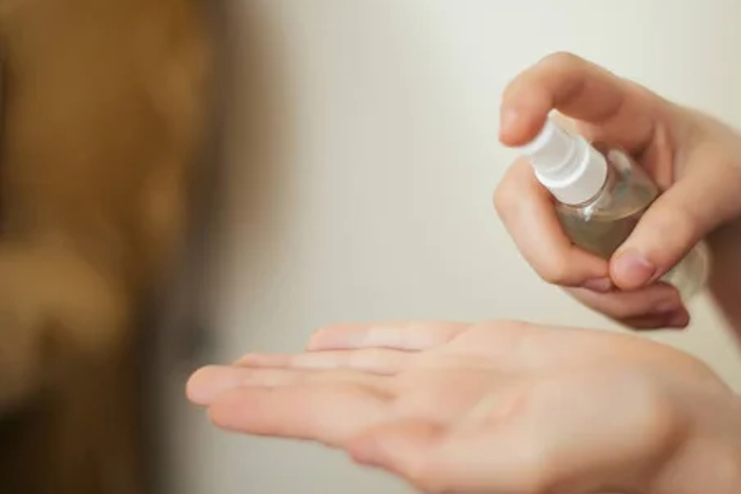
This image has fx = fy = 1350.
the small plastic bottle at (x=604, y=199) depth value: 46.8 centimeters
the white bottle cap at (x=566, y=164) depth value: 45.1 centimeters
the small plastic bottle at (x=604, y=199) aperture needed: 3.5 centimeters
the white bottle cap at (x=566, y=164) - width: 2.1 centimeters
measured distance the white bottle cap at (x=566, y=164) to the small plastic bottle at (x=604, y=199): 2.4 centimeters
